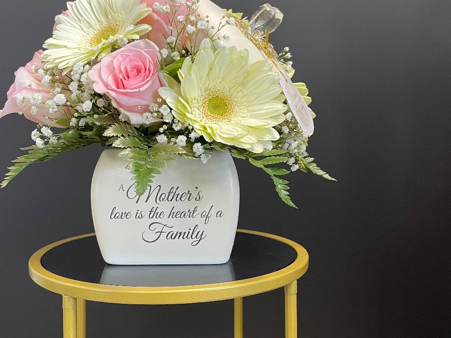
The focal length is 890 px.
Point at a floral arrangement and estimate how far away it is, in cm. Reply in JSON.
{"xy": [161, 85], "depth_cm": 79.6}
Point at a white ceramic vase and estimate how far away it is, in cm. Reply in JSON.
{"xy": [166, 211], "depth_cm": 83.1}
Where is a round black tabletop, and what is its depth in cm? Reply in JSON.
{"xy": [168, 280], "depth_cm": 79.0}
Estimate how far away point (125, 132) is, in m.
0.808
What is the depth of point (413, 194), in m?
1.171
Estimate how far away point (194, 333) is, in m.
1.191
